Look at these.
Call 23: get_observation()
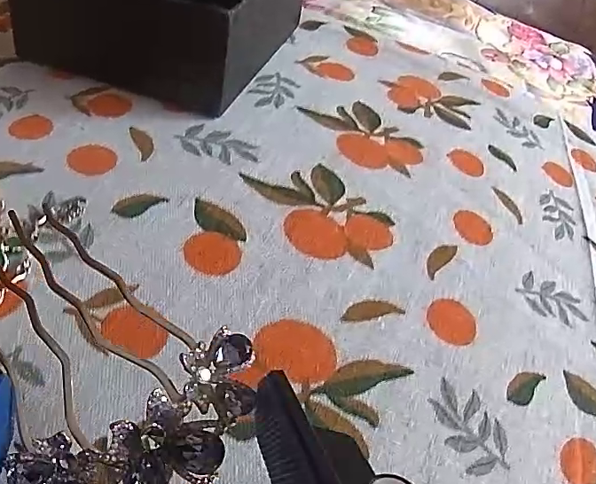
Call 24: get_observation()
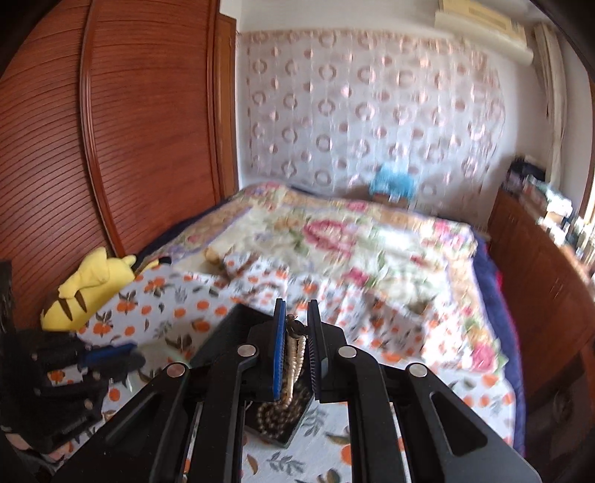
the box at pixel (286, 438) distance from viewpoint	5.7 inches
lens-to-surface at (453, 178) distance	58.5 inches
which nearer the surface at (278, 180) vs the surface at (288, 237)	the surface at (288, 237)
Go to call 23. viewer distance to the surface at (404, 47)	13.8 inches
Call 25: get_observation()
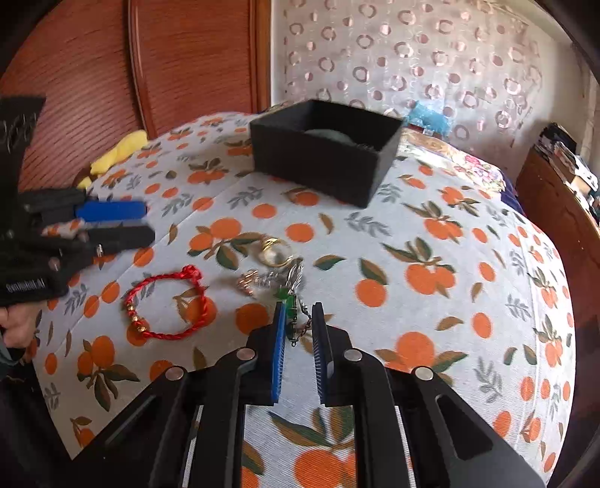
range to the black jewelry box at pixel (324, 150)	6.9 inches
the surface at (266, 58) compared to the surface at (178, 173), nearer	the surface at (178, 173)
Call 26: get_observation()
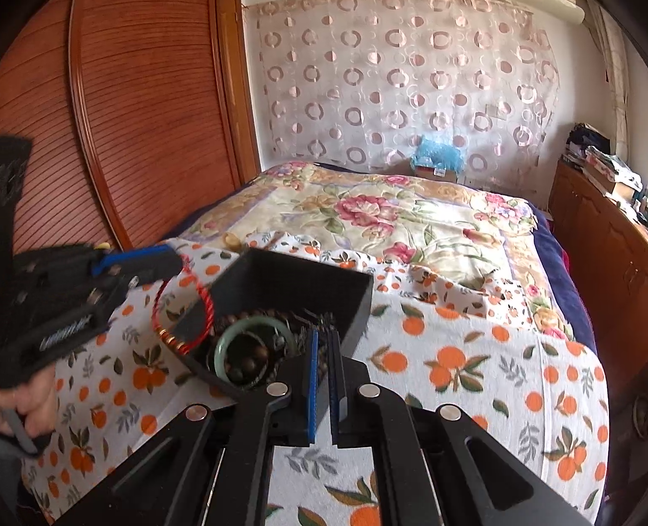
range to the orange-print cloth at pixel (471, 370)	7.3 inches
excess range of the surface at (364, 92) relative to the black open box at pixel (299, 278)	52.4 inches
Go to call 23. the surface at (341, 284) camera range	7.9 inches
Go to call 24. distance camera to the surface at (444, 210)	64.6 inches
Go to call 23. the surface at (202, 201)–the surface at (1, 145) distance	3.7 inches
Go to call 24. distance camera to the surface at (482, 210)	58.3 inches
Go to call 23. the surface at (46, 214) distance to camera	7.5 inches
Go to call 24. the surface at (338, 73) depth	55.4 inches
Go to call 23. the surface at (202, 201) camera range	8.4 inches
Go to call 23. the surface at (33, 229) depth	7.3 inches
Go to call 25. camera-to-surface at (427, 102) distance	54.5 inches
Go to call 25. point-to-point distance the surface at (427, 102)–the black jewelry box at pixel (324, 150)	77.7 inches
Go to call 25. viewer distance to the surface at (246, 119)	13.8 inches
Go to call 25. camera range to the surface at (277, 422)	3.7 inches
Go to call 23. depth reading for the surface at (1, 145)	8.4 inches
